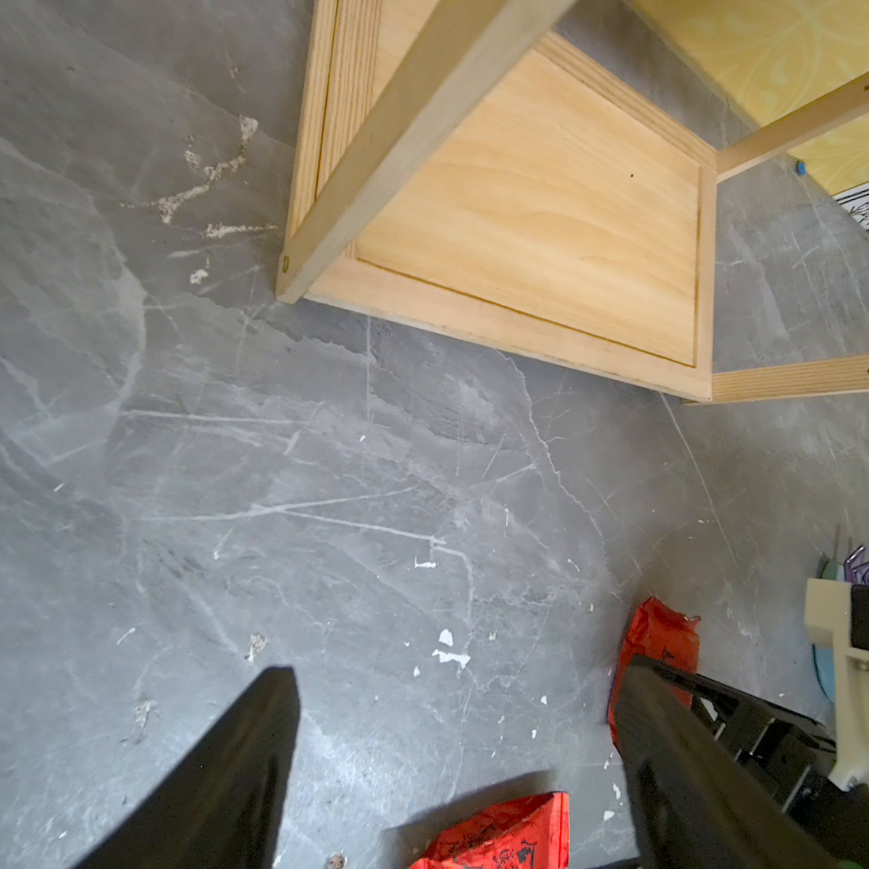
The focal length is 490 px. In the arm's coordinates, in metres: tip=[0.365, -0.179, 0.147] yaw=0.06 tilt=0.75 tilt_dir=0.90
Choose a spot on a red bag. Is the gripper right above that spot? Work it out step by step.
Red bag: at (515, 834)
Spot straight below the gripper: (281, 560)
Error right in the picture ≈ 0.116 m
Error up in the picture ≈ -0.140 m
Picture right, in the arm's axes = (cos(yaw), sin(yaw)) = (cos(0.06), sin(0.06)) = (0.998, 0.060)
Picture up, in the arm's axes = (-sin(yaw), cos(yaw)) = (-0.060, 0.998)
Move = error right × picture right + error up × picture up = 0.116 × (0.998, 0.060) + (-0.140) × (-0.060, 0.998) = (0.124, -0.133) m
New position = tip + move = (0.365, -0.179) + (0.124, -0.133) = (0.489, -0.312) m
Length of the move = √(0.124² + (-0.133)²) = 0.182 m
Lined up (within 0.02 m)? 0.182 ≥ 0.02, so no
